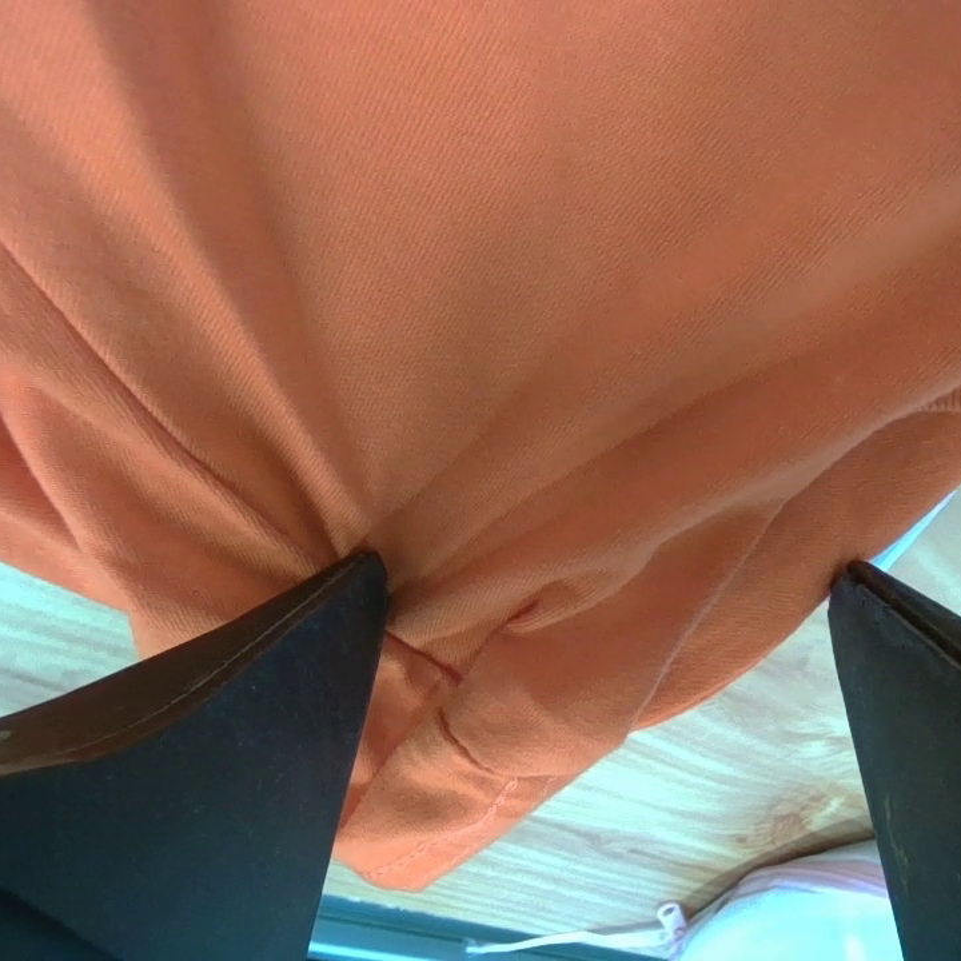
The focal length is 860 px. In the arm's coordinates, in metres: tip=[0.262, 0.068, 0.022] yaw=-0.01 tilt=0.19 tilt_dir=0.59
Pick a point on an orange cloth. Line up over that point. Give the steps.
Orange cloth: pixel (567, 298)
Spot straight below the gripper: (603, 576)
Offset right in the image ≈ -0.004 m
Offset up in the image ≈ 0.051 m
Image right, in the arm's axes = (cos(yaw), sin(yaw)) = (cos(-0.01), sin(-0.01)) = (1.000, -0.010)
Image up, in the arm's axes = (-sin(yaw), cos(yaw)) = (0.010, 1.000)
Move = offset right × image right + offset up × image up = -0.004 × (1.000, -0.010) + 0.051 × (0.010, 1.000) = (-0.003, 0.051) m
Goal = tip + move = (0.262, 0.068) + (-0.003, 0.051) = (0.259, 0.119) m
Distance to move = √((-0.003)² + 0.051²) = 0.051 m
Already lined up (within 0.02 m)? 0.051 ≥ 0.02, so no
